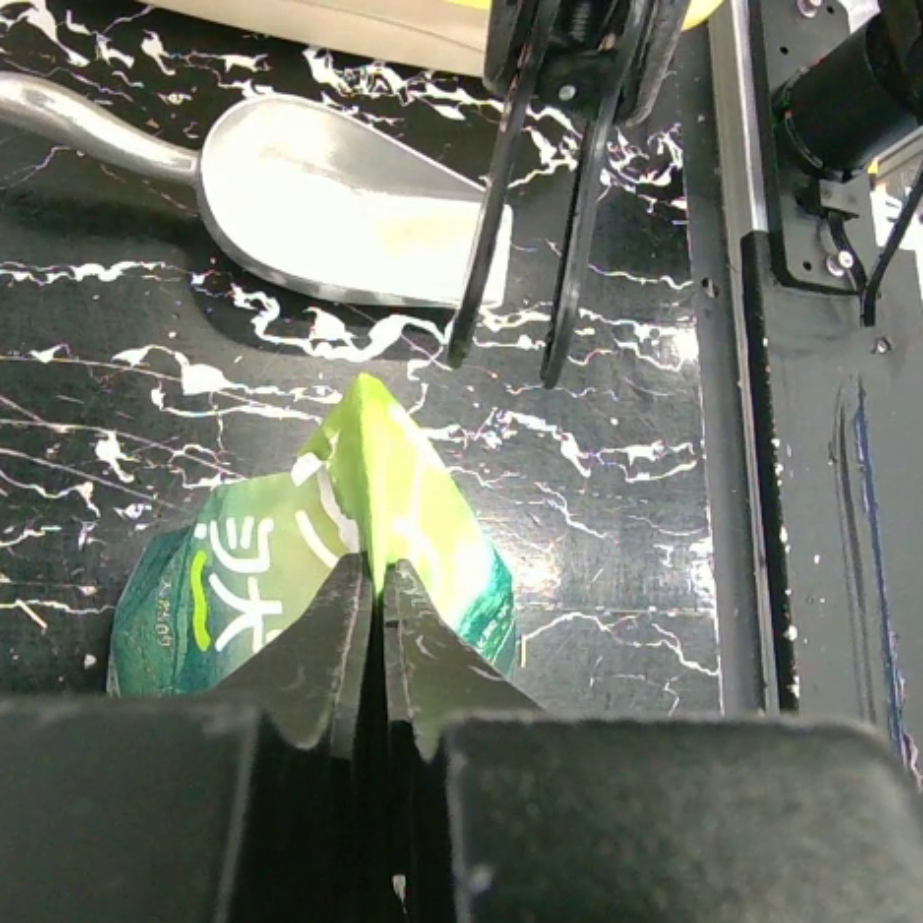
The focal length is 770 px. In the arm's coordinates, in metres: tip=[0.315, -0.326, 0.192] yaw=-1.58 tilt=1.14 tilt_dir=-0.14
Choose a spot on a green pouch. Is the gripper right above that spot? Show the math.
Green pouch: at (219, 585)
Going straight down, the gripper lands at: (263, 630)
Offset right in the image: about -0.027 m
Offset up in the image: about 0.002 m
Image right, in the arm's axes = (cos(yaw), sin(yaw)) = (cos(-1.58), sin(-1.58)) = (-0.009, -1.000)
Image up, in the arm's axes = (-sin(yaw), cos(yaw)) = (1.000, -0.009)
Move = offset right * image right + offset up * image up = -0.027 * (-0.009, -1.000) + 0.002 * (1.000, -0.009) = (0.002, 0.027) m
New position = tip + move = (0.315, -0.326) + (0.002, 0.027) = (0.317, -0.299) m
Distance to move = sqrt(0.002^2 + 0.027^2) = 0.027 m
Lined up (within 0.02 m)? 0.027 >= 0.02, so no
